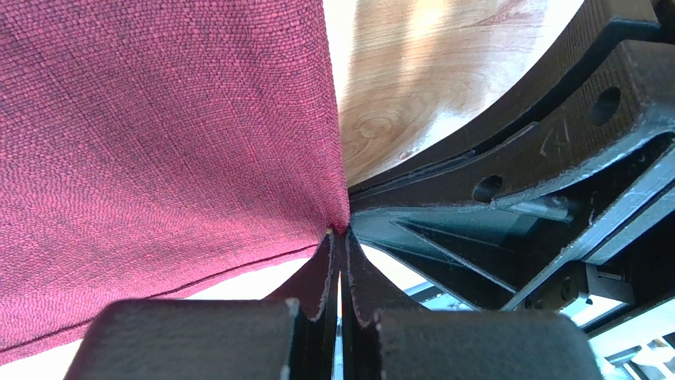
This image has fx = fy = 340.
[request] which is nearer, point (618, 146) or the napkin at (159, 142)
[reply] Point (618, 146)
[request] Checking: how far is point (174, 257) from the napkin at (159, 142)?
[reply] 5.8 cm
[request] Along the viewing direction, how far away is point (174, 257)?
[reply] 13.9 cm
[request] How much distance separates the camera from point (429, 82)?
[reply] 13.2 cm
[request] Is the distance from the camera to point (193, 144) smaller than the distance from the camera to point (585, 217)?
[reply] No
